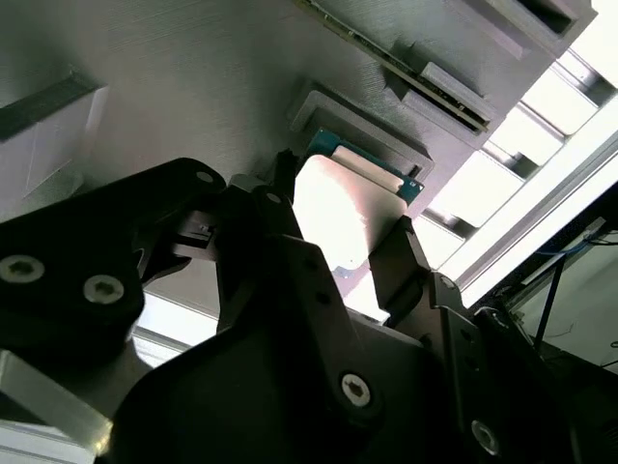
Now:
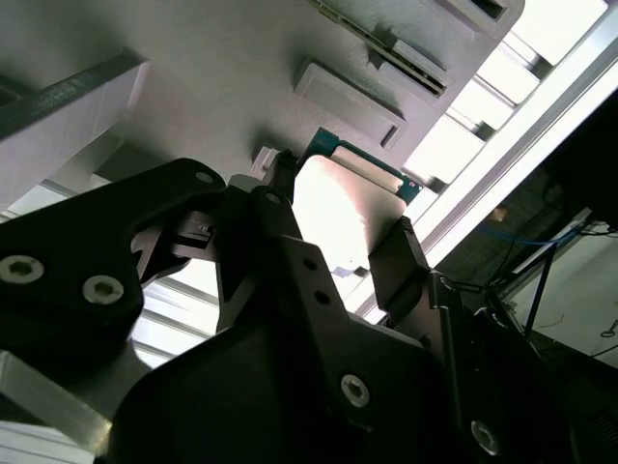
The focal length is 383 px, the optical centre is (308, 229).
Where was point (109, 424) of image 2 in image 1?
on the gripper
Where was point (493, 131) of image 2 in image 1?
[536, 168]
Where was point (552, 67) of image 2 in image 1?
[615, 90]
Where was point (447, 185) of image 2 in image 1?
[476, 229]
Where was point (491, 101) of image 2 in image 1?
[535, 132]
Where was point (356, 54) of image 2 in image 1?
[370, 78]
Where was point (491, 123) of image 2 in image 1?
[533, 157]
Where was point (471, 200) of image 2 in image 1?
[504, 245]
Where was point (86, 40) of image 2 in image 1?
[25, 59]
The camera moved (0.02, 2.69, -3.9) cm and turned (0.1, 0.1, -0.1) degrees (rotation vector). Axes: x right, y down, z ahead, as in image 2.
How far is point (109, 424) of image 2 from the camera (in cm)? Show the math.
Match in image 1: it moves with the camera, so can't triangulate
Depth by eye ≈ 5.5 cm
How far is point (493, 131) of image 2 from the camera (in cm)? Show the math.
Match in image 1: (536, 168)
Lens distortion: small
Corrected for the turn = (536, 168) rotated by (-0.1, -0.1, 0.1) degrees = (535, 169)
Shift in x = 535 - 493 = 42 px
Pixels from centre = 535 - 308 = 227 px
Depth = (focal length · move right - pixels from centre · move ahead) / shift = (383 · 0.02 - 227 · (-3.9)) / 42 = (7.66 - (-885.3)) / 42 = 892.96 / 42 = 21.3 cm
